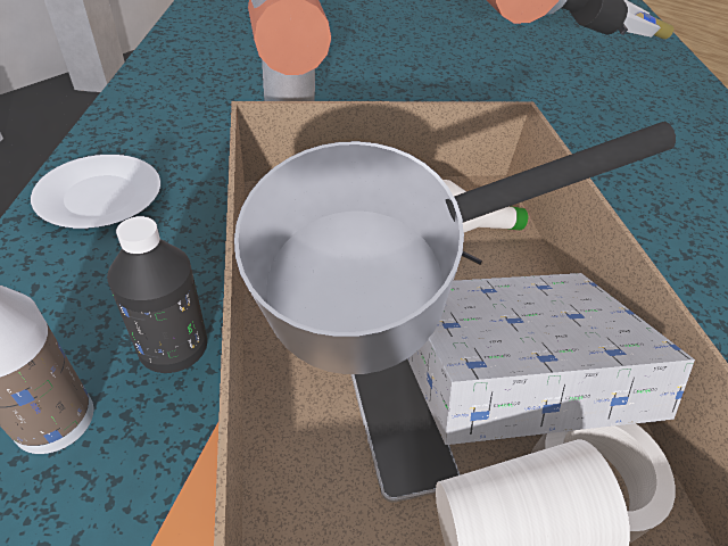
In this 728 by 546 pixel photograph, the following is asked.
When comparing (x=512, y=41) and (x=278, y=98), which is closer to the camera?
(x=278, y=98)

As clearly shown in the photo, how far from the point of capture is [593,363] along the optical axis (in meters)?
0.407

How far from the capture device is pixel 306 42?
62.1 centimetres

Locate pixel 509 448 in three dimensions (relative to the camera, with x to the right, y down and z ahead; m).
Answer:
(0.134, 0.163, 0.476)

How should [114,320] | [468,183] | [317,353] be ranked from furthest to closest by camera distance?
[468,183] > [114,320] > [317,353]

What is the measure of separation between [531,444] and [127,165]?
612 millimetres

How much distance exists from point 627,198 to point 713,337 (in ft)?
0.840

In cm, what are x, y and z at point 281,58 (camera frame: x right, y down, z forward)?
(-10.1, -26.2, 62.8)

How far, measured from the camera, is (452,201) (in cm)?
39.1

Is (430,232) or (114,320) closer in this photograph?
(430,232)

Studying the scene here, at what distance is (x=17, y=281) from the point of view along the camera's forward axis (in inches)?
22.24

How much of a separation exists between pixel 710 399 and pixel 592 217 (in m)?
0.225

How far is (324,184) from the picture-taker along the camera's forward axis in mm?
459

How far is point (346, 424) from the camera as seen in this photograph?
47.8 cm

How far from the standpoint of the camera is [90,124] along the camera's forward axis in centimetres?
78.4

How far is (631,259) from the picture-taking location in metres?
0.515

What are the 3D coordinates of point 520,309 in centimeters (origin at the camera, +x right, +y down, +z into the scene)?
(14.7, 3.5, 48.4)

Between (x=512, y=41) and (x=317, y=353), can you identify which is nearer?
(x=317, y=353)

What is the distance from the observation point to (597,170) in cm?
38.5

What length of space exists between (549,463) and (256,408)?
0.263 m

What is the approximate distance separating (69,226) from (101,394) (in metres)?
0.234

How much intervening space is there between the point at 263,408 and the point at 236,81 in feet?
2.140

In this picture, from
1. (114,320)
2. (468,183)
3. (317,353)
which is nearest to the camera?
(317,353)
